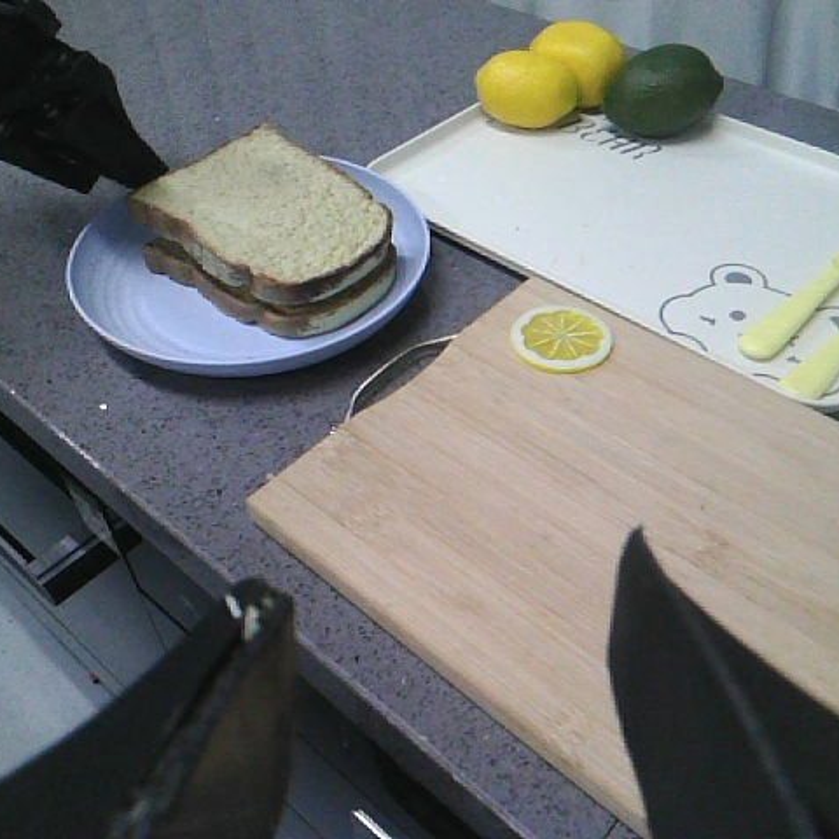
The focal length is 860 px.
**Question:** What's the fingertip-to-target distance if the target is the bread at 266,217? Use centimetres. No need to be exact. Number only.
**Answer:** 44

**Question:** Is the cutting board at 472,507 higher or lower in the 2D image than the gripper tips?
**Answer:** Higher.

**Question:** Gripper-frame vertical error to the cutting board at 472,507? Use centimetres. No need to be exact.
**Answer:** down 12

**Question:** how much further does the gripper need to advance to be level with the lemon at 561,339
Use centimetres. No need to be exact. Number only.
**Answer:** 38

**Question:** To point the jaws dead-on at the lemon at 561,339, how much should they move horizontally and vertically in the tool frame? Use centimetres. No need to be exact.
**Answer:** right 7 and down 7

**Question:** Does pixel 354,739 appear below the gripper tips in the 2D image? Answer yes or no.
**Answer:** Yes.

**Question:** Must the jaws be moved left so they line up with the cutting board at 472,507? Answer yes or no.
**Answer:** No.

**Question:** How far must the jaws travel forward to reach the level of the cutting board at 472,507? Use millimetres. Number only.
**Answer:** 271

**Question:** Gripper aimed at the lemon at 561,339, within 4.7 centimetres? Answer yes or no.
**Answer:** No.

